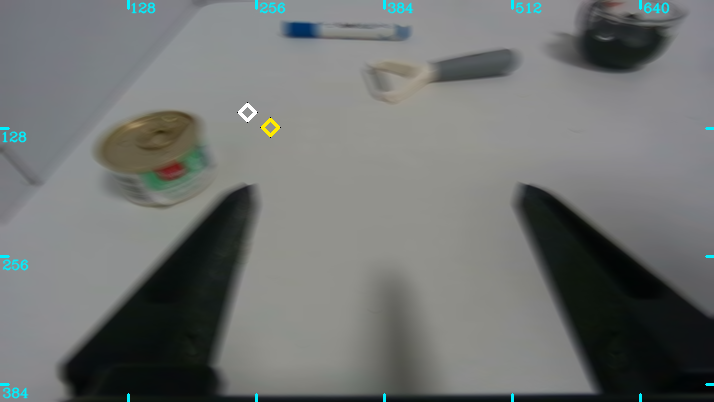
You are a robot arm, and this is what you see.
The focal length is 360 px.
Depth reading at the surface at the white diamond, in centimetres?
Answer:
39.3
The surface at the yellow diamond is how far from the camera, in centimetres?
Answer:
37.1
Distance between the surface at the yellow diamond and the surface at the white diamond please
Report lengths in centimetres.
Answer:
4.3
